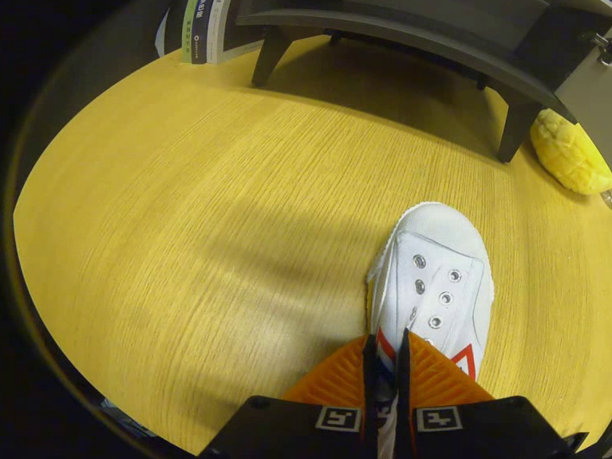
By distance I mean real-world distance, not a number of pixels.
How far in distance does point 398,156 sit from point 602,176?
12.01 inches

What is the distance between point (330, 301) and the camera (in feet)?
0.54

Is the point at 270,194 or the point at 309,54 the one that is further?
the point at 309,54

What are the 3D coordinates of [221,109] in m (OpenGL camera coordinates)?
(-0.116, 0.161, -0.278)

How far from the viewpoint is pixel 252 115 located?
266 millimetres

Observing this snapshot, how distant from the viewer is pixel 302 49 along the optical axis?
0.39 metres

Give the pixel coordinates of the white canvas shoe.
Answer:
[437,281]

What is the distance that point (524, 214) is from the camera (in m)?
0.20

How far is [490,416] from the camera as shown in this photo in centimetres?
4.6

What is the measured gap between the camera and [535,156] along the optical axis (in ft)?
0.83

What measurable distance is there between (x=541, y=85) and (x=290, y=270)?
0.966ft

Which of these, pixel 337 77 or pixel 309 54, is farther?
pixel 309 54

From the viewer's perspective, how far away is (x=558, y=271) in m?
0.17

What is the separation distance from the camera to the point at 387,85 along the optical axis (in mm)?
309

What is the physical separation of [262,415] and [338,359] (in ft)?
0.19

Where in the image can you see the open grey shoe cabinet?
(425, 10)

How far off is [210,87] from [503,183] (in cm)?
42.0

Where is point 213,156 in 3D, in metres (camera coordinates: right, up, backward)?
(-0.095, 0.078, -0.235)

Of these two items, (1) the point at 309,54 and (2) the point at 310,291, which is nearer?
(2) the point at 310,291

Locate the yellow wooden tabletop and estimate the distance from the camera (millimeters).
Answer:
(194, 241), 190 millimeters
